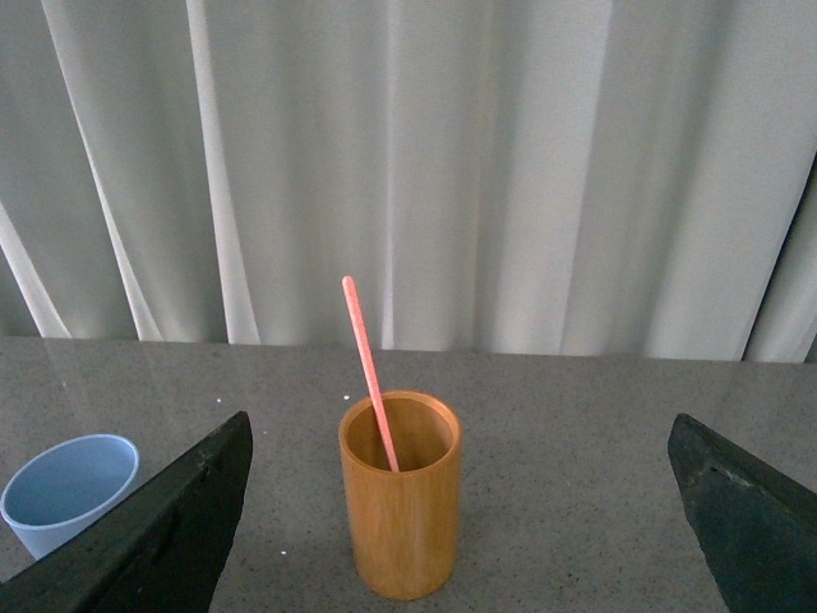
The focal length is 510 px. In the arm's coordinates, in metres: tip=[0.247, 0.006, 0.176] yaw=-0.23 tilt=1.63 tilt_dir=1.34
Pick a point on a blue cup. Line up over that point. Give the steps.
Blue cup: at (78, 479)
Going straight down, the gripper lands: below the picture
Offset right in the picture ≈ -0.258 m
Offset up in the picture ≈ 0.196 m
Picture right, in the arm's axes = (cos(yaw), sin(yaw)) = (cos(-0.23), sin(-0.23)) = (0.974, -0.228)
Picture up, in the arm's axes = (-sin(yaw), cos(yaw)) = (0.228, 0.974)
Move = offset right × picture right + offset up × picture up = -0.258 × (0.974, -0.228) + 0.196 × (0.228, 0.974) = (-0.207, 0.250) m
Target = tip + move = (0.247, 0.006) + (-0.207, 0.250) = (0.040, 0.256) m
Length of the move = √((-0.207)² + 0.250²) = 0.325 m
Lined up to begin with (within 0.02 m)? 0.325 ≥ 0.02, so no
